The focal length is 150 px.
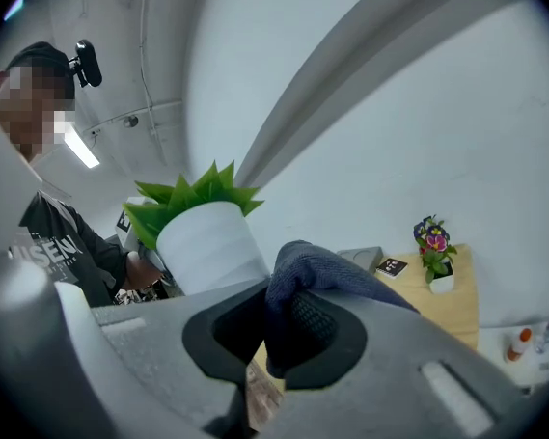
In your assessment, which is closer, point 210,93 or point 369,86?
point 369,86

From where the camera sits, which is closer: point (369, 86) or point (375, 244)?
point (369, 86)

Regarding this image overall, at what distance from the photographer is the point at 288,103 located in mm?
471

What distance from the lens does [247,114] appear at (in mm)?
598

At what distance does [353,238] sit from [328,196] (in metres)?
0.240

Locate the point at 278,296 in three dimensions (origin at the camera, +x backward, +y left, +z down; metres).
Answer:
(-0.092, -0.002, 0.051)

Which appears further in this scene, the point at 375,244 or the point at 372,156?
the point at 375,244

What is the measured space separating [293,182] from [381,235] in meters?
0.517

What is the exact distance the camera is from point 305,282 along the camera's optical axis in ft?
0.303

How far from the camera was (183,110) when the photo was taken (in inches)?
60.29

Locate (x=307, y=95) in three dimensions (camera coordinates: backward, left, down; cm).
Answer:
(-45.3, -12.6, -49.1)

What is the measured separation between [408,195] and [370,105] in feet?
1.075

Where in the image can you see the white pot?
(210, 249)

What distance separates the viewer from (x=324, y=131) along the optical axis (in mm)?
514

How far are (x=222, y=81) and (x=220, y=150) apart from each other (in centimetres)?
50.0

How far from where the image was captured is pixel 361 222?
0.576 meters

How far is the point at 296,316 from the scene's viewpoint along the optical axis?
90 mm

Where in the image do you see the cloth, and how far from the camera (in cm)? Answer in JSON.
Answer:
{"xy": [314, 267], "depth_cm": 9.1}

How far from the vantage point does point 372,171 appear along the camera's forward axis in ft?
1.458
